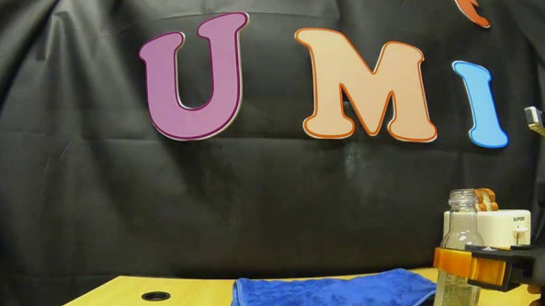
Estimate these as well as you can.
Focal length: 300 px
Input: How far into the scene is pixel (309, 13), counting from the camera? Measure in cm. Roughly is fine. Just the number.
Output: 70
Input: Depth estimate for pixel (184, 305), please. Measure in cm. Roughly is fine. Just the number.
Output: 40
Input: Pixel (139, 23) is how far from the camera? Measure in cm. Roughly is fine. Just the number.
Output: 67
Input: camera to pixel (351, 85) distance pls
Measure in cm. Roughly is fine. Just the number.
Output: 65
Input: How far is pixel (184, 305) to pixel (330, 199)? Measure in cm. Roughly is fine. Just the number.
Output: 38
